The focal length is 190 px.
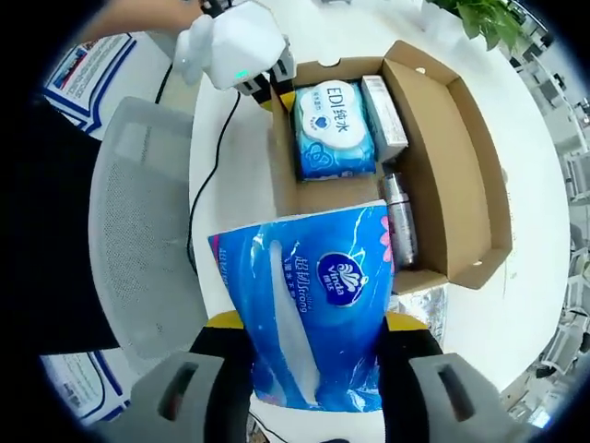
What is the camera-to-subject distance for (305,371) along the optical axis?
0.239 ft

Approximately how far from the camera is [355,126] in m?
0.197

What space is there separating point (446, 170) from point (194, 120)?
41.4 centimetres

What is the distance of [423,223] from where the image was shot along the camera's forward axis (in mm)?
198

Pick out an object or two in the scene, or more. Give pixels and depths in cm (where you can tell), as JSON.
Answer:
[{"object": "black cable", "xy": [218, 152]}, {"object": "box", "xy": [470, 148]}, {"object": "grey mesh chair", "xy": [138, 240]}, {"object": "soft blue tissue pack", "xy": [313, 305], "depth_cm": 7.3}, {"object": "wipes", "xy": [335, 129], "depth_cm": 20.0}]

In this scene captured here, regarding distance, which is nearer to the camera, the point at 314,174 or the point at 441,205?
the point at 441,205

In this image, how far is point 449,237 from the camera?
15.9 cm

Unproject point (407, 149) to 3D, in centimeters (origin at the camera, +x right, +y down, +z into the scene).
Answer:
(11.6, -9.1, 19.8)

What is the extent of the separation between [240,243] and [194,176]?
0.899ft

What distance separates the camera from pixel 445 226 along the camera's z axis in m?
0.159

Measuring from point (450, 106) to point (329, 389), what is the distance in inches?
14.22

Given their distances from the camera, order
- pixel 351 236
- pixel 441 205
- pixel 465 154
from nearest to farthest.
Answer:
pixel 351 236, pixel 441 205, pixel 465 154

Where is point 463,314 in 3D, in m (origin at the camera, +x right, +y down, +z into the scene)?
(0.262, 0.152, 0.230)

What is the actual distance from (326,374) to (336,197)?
0.215 meters

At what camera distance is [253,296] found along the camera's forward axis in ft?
0.245

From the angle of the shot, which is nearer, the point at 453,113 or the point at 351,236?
the point at 351,236

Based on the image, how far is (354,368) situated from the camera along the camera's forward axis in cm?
7.3

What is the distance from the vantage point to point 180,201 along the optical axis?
0.300 metres
